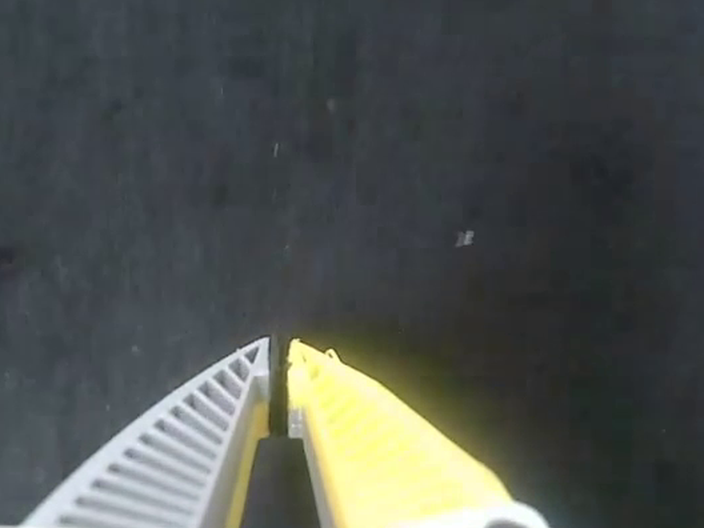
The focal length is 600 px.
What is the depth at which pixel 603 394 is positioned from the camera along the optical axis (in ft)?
0.52

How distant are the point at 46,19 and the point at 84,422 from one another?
4.07 inches

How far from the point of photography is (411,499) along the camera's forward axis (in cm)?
8.7

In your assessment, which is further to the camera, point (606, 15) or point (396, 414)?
point (606, 15)

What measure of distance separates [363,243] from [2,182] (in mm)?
90

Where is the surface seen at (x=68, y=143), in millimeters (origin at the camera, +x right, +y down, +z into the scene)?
(-69, -30, 147)

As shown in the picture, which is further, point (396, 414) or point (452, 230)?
point (452, 230)

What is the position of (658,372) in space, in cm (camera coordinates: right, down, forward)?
(7.8, 2.8, 15.8)

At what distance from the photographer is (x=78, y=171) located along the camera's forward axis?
0.472ft

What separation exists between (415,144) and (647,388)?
0.282 ft

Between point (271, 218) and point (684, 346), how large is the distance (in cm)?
11.0

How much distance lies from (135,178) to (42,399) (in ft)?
0.18

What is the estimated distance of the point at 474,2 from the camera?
0.532ft

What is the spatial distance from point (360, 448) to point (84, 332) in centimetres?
7.7

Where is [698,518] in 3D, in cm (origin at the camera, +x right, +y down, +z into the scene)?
(8.7, 6.4, 15.6)

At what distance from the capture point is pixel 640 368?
158mm

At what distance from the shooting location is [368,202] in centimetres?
15.1

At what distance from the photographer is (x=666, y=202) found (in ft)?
0.53

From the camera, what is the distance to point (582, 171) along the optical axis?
16.1cm

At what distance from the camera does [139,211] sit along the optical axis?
0.14 metres

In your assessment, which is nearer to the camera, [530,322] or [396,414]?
[396,414]
